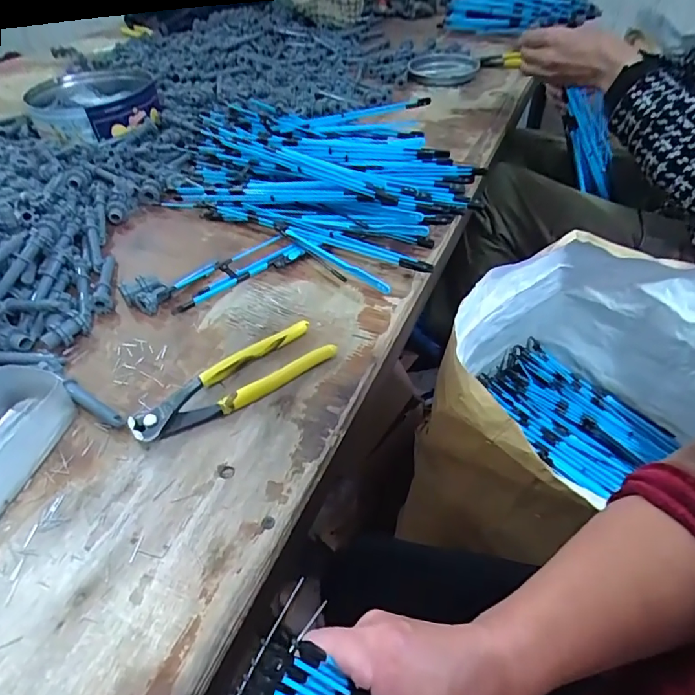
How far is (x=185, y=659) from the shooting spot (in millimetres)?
256

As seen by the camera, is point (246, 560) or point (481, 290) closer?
point (246, 560)

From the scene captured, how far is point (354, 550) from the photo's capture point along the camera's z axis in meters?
0.47

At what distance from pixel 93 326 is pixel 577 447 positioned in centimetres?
62.0

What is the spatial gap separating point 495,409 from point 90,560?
32.9 cm

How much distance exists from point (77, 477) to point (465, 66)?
0.98 metres

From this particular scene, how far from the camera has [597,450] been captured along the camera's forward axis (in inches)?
26.38

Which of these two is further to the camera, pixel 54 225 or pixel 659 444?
pixel 659 444

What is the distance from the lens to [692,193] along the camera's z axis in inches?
20.43

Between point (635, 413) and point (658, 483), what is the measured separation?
1.625 feet

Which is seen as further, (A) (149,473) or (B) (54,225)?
(B) (54,225)

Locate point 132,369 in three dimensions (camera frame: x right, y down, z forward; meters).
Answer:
(-0.184, 0.019, 0.412)

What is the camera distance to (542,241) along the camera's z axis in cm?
82.0

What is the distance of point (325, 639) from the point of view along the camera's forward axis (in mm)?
237

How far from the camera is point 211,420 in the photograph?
1.203 feet

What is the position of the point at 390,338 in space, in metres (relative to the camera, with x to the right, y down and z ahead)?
(0.039, -0.008, 0.435)

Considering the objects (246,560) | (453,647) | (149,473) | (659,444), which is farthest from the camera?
(659,444)

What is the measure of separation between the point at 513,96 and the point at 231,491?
79.3 cm

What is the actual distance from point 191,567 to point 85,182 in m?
0.54

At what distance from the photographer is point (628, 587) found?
257 millimetres

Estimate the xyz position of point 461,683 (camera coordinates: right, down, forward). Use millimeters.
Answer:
(54, 159, 229)

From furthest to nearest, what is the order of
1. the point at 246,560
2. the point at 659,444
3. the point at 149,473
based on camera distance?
the point at 659,444
the point at 149,473
the point at 246,560

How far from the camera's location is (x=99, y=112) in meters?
0.75
